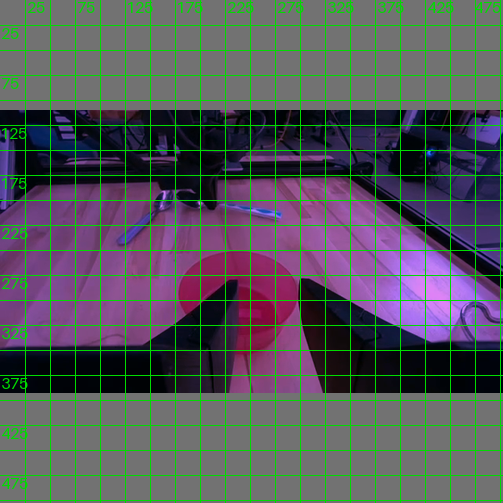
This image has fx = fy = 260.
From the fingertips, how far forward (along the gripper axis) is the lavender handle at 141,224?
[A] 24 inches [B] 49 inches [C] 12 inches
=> C
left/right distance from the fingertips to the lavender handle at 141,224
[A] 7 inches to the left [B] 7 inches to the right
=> A
